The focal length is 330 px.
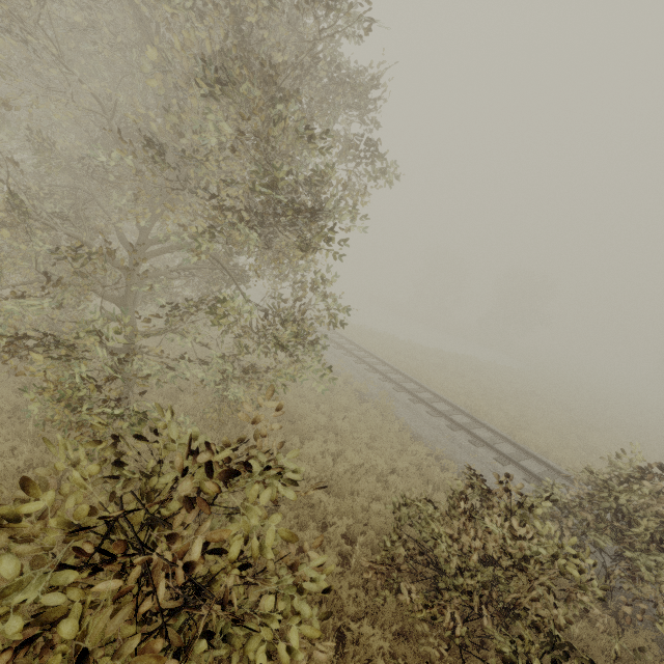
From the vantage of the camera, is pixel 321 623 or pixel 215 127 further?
pixel 321 623

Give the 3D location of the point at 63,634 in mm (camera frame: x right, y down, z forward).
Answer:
(-1392, 1570, 1724)

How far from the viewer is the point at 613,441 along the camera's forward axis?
18531 millimetres

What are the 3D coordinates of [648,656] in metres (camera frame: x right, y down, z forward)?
(5.33, 5.46, 5.59)

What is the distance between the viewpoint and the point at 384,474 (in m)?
9.08

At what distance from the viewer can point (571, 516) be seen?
7125 mm

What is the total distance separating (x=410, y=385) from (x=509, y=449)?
5.07 m

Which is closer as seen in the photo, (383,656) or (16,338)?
(16,338)

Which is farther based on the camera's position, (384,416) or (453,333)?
(453,333)

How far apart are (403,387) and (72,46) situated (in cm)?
1455

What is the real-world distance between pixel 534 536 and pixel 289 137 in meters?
6.37

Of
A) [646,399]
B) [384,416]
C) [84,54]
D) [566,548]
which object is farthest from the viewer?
[646,399]

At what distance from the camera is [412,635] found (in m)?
5.25

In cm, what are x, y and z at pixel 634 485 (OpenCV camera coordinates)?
(563, 285, 618)

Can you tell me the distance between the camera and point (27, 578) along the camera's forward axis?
2.38m

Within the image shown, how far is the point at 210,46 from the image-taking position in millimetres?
4453

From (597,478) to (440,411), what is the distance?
20.3ft

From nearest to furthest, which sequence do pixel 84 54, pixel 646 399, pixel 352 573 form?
pixel 352 573 → pixel 84 54 → pixel 646 399

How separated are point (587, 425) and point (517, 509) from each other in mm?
19355

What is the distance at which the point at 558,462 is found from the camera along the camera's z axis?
13508 millimetres

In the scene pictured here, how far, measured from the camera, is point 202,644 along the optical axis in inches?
88.0
